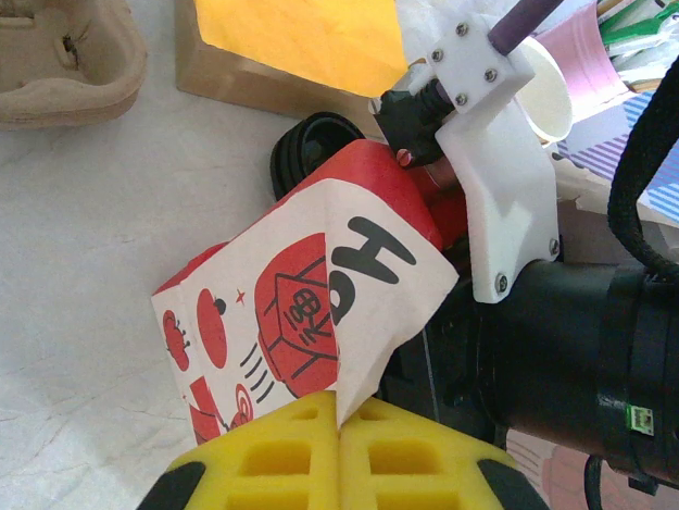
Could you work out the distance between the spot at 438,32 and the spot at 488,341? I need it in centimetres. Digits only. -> 48.9
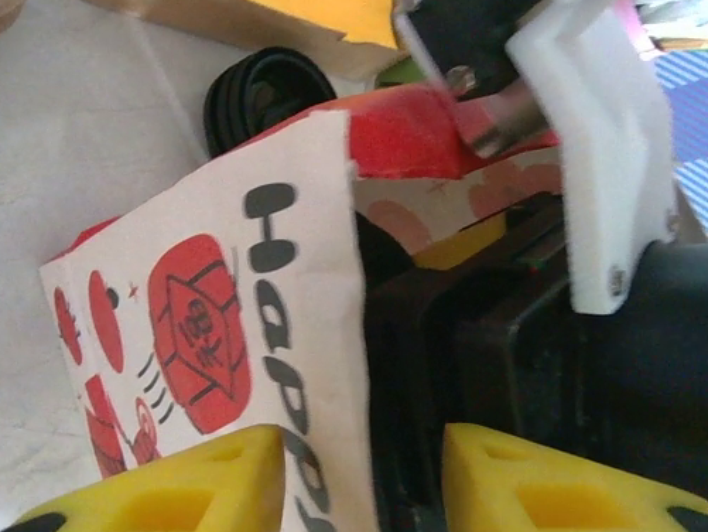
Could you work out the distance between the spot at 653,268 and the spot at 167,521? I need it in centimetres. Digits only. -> 9.5
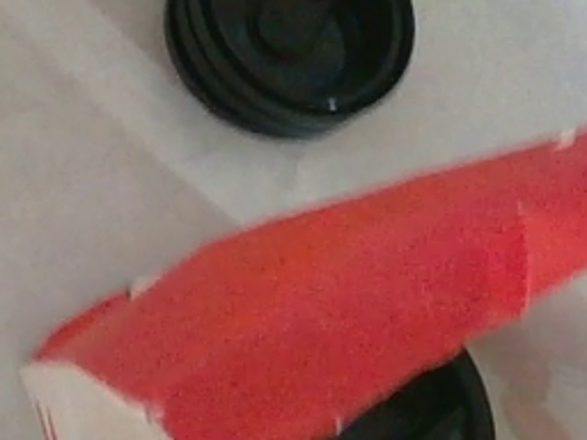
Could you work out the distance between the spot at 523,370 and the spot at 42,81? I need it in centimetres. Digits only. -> 20.1
